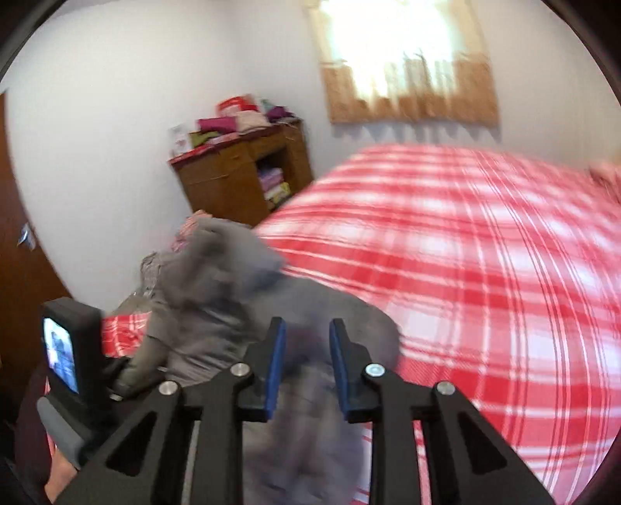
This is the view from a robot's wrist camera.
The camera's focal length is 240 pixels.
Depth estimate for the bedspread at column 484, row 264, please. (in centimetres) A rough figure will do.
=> Estimated at 28 centimetres.
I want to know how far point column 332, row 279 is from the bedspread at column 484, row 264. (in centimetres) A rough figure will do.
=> Around 23 centimetres.
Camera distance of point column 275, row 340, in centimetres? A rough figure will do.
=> The depth is 10 centimetres.
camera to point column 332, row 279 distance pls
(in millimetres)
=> It's 326 millimetres away.
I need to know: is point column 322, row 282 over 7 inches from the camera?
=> Yes
